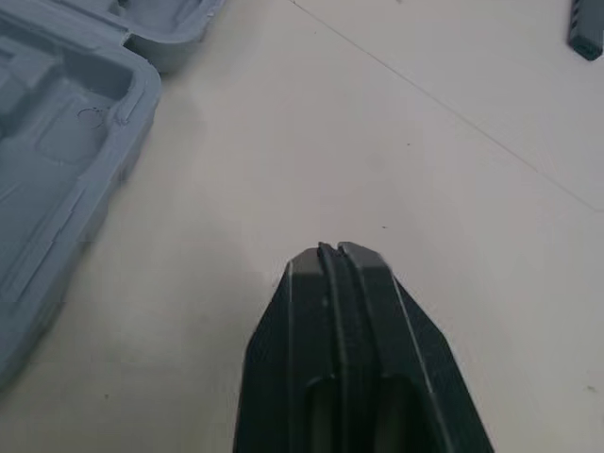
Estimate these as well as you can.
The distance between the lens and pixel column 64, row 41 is 13.6 centimetres.
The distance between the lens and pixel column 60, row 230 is 10.5 centimetres.
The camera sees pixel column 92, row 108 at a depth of 14.1 centimetres.
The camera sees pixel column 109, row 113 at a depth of 13.7 centimetres.
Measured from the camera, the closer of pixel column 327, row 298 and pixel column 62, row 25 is pixel column 327, row 298.
